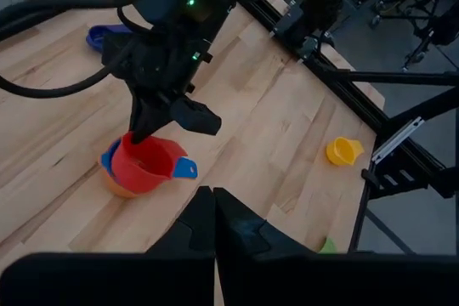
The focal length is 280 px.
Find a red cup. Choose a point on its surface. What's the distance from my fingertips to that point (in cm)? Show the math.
Where the fingertips would meet: pixel (216, 203), depth ≈ 11.0 cm
Red cup: pixel (150, 161), depth ≈ 39.2 cm
Ahead = object depth − fingertip depth = 39.2 − 11.0 = 28.2 cm
Right of the fingertips ≈ -6.8 cm
Down from the fingertips ≈ -1.0 cm
Distance = √(ahead² + right² + down²) = √(28.2² + (-6.8)² + (-1.0)²) = 29.0 cm
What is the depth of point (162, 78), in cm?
29.7
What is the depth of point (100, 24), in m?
0.520
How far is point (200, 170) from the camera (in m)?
0.489
